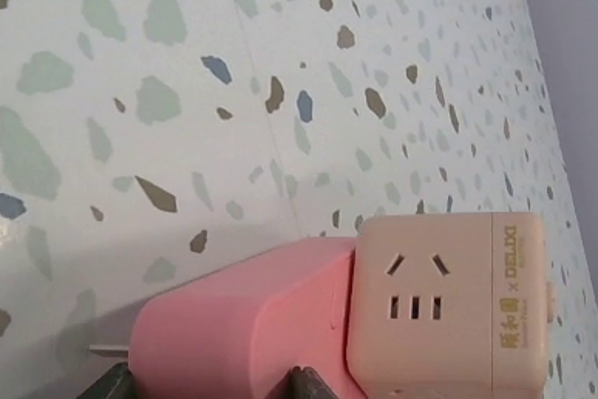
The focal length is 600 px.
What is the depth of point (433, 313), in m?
0.181
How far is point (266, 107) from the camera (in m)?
0.252
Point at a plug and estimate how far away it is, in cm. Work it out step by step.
Position in the image: (451, 296)
Opposite edges: (352, 307), (552, 317)
Size in pixels = √((552 − 352)² + (317 − 307)²) = 200 px
Actual size ≈ 5.8 cm
Distance = focal length × actual size ÷ size in pixels = 600 × 5.8 ÷ 200 = 17.4 cm
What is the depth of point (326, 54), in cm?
29.6
